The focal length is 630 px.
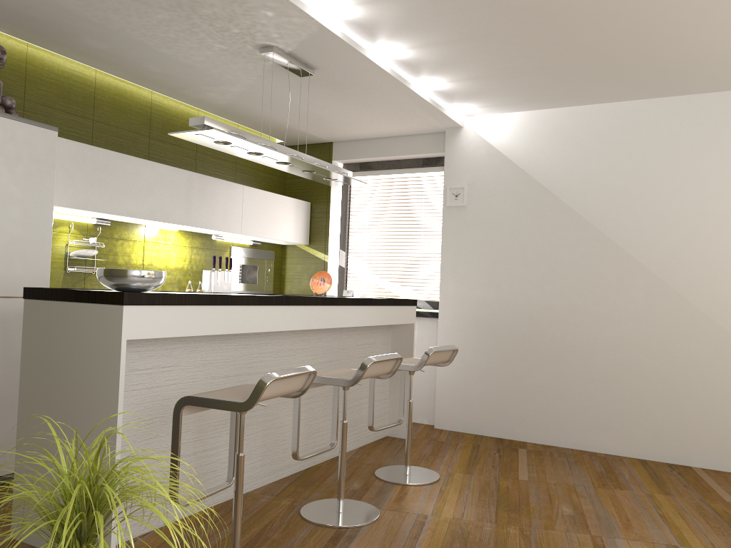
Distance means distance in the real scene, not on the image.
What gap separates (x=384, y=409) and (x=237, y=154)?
2.43m

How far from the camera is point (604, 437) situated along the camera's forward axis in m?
4.92

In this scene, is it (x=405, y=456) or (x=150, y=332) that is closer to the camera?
(x=150, y=332)

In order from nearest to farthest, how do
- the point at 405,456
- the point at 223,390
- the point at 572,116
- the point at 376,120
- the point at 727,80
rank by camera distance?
the point at 223,390, the point at 405,456, the point at 727,80, the point at 572,116, the point at 376,120

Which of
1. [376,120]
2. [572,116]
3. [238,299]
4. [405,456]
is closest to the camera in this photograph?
[238,299]

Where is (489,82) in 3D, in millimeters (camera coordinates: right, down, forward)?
(910, -1408, 4652)

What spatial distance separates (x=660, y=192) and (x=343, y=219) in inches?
117

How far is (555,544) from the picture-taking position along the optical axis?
305cm

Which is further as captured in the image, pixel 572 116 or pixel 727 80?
pixel 572 116

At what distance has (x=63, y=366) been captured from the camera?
274 centimetres

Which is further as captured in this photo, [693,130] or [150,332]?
[693,130]

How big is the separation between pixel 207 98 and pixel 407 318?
2.37 metres

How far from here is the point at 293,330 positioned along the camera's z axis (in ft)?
12.0

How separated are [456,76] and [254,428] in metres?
2.80

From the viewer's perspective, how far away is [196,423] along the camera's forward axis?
3.26 metres

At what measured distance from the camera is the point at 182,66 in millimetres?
4319

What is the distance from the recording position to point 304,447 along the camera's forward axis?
4139mm

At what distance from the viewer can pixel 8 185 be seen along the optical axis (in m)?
3.53

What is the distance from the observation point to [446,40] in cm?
391

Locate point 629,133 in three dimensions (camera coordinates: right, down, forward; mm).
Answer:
(2053, -1092, 4928)

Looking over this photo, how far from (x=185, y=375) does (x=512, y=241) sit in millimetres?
3136

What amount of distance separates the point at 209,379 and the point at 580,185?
3342 mm

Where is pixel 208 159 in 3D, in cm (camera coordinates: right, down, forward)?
(-139, -101, 559)
